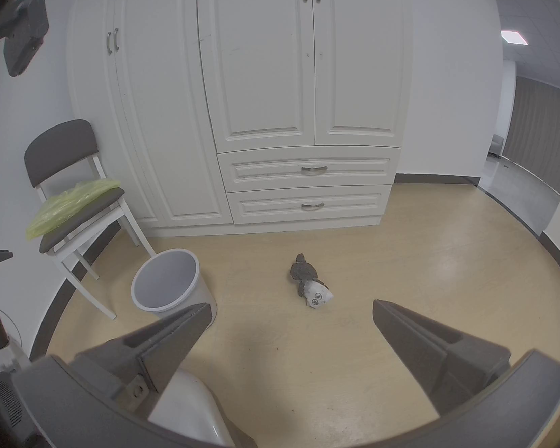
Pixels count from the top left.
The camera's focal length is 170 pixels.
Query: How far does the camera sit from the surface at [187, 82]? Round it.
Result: Roughly 48cm
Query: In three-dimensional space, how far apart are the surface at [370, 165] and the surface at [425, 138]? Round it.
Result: Roughly 101cm
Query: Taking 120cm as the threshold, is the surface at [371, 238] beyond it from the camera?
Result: No
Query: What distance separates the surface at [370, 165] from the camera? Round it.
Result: Roughly 69cm
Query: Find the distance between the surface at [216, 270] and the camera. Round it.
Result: Roughly 76cm
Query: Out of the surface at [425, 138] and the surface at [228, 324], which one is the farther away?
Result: The surface at [425, 138]
